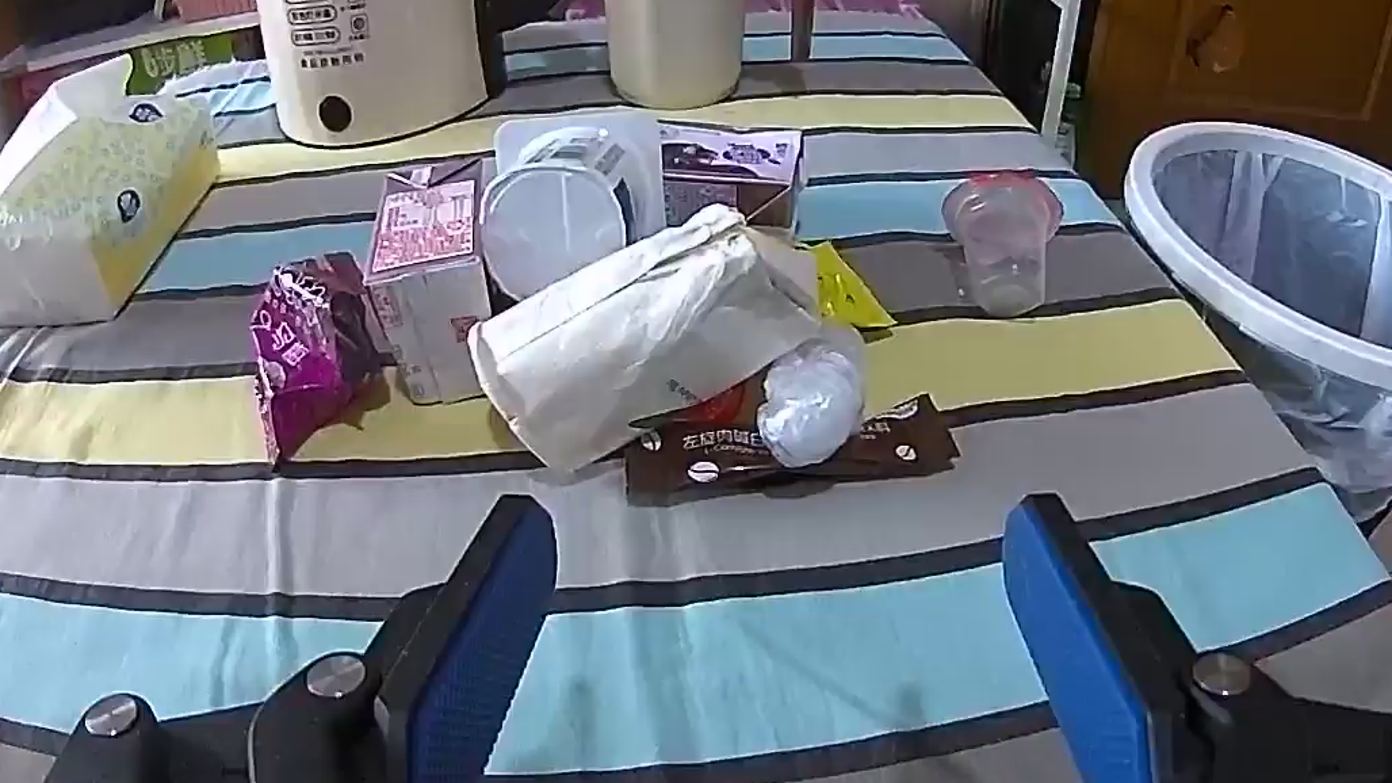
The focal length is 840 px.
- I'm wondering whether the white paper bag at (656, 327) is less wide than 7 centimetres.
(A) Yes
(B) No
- (A) Yes
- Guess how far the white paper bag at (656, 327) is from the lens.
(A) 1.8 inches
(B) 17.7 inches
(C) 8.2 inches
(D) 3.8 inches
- (C) 8.2 inches
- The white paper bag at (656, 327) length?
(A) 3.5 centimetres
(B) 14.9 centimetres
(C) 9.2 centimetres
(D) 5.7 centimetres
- (C) 9.2 centimetres
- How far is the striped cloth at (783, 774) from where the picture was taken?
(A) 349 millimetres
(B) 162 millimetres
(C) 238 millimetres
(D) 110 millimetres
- (B) 162 millimetres
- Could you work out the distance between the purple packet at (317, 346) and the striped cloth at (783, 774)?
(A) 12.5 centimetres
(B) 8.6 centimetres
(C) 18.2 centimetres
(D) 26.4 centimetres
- (C) 18.2 centimetres
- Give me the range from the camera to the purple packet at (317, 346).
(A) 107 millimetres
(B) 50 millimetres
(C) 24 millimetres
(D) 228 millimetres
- (D) 228 millimetres
